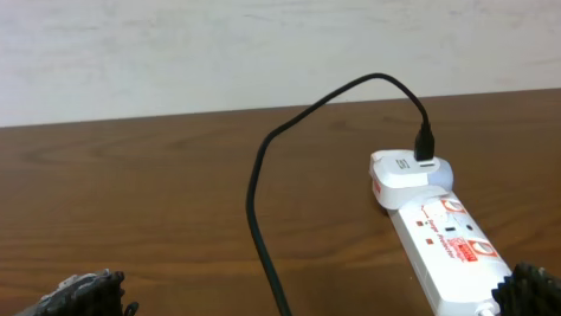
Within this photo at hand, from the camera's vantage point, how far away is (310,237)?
1.153 ft

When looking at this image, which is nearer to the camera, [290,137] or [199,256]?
[199,256]

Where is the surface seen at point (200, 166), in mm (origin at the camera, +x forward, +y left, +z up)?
(480, 98, -10)

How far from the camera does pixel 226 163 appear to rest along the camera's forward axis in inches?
18.82

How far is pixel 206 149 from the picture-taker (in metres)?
0.517

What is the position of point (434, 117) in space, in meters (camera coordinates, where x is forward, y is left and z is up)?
(0.553, -0.228, 0.059)

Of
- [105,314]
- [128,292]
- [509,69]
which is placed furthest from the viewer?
[509,69]

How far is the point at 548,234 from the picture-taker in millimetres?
329

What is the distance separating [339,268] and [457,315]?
97 millimetres

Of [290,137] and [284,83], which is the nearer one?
[290,137]

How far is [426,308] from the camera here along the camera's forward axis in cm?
27.5

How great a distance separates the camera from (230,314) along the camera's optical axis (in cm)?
28.7

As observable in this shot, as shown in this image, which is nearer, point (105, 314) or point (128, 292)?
point (105, 314)

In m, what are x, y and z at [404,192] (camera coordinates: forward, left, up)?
(0.337, -0.111, -0.031)

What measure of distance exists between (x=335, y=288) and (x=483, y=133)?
33.6 centimetres

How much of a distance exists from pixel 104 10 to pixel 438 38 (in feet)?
1.598

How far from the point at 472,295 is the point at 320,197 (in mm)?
182

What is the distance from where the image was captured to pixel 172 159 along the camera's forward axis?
0.501 meters

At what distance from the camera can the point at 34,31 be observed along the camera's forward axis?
1.826ft

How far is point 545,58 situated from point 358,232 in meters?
0.491

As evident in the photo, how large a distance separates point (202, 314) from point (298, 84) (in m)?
0.405

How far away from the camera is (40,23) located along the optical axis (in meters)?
0.552

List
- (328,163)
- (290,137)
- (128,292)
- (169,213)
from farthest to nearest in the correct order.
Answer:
(290,137) → (328,163) → (169,213) → (128,292)
